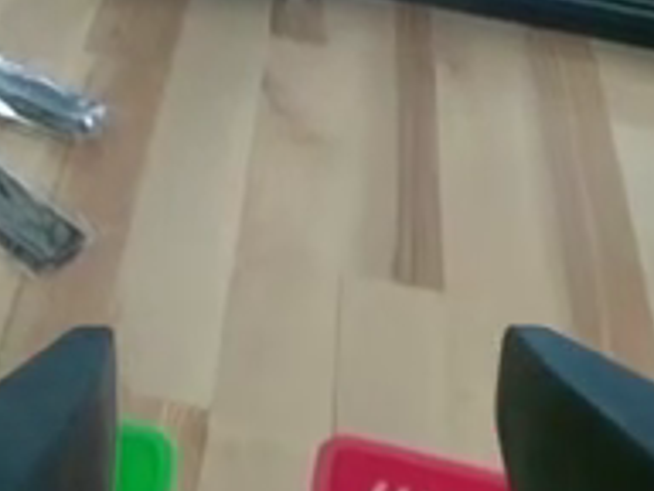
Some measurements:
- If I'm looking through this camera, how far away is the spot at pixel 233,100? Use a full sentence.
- The spot at pixel 233,100 sits 52.3 cm from the camera.
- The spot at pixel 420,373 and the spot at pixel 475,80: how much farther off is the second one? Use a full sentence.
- Subtracting the depth of the spot at pixel 420,373 from that of the spot at pixel 475,80 gives 14.6 cm.
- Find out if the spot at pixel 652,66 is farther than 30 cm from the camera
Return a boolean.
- true
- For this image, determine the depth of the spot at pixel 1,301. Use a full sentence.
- Relative to the camera, the spot at pixel 1,301 sits at a depth of 40.8 cm.
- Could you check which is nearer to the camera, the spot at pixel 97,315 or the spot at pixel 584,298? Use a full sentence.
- In this photo, of the spot at pixel 97,315 and the spot at pixel 584,298, the one closer to the camera is the spot at pixel 97,315.
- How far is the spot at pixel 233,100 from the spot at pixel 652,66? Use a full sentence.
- The distance from the spot at pixel 233,100 to the spot at pixel 652,66 is 24.4 cm.
